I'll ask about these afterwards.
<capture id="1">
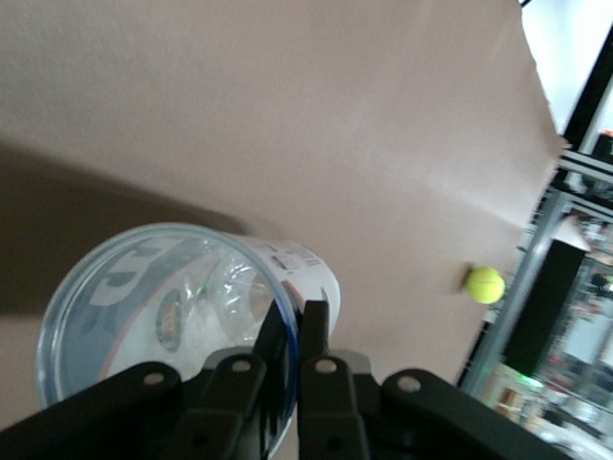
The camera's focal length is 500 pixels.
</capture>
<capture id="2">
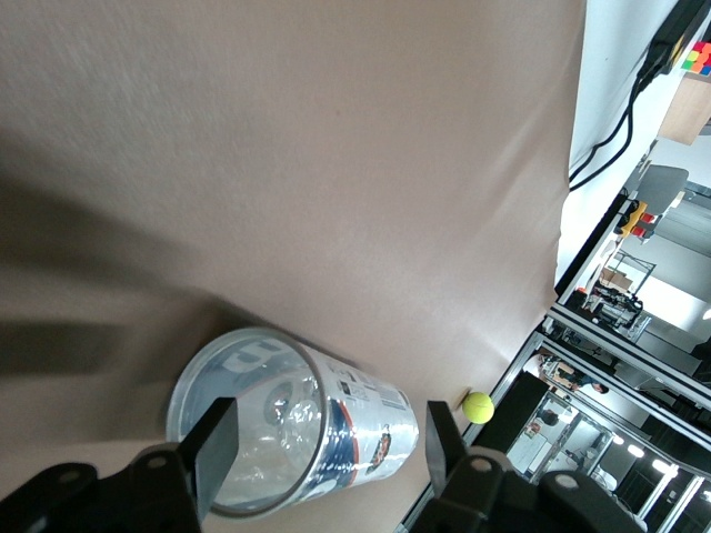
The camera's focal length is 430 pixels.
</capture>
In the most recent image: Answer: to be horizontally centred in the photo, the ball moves left.
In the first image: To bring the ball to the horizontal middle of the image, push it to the left.
